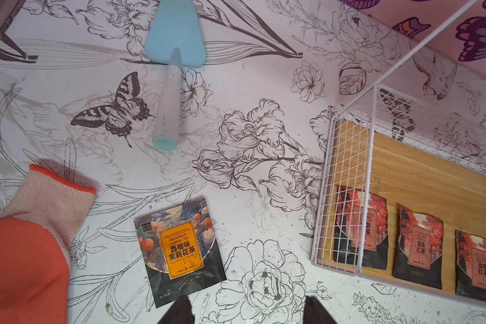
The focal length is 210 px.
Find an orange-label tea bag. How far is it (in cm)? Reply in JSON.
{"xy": [181, 251], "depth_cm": 23.4}
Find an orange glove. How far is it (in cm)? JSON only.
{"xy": [9, 274], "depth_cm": 19.6}
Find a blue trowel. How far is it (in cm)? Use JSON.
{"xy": [171, 65], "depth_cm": 26.0}
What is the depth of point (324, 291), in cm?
26.8
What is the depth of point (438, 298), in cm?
30.4
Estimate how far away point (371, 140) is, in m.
0.224
